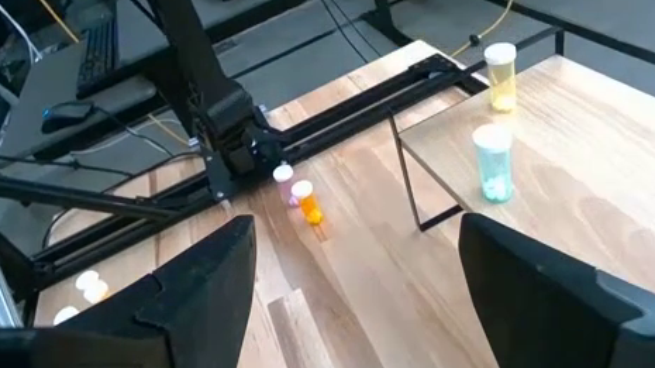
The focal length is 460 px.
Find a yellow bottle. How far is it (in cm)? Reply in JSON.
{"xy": [502, 50], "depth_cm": 41.2}
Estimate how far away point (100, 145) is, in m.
0.976
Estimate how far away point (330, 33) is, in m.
3.105
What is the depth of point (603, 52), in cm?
206.8
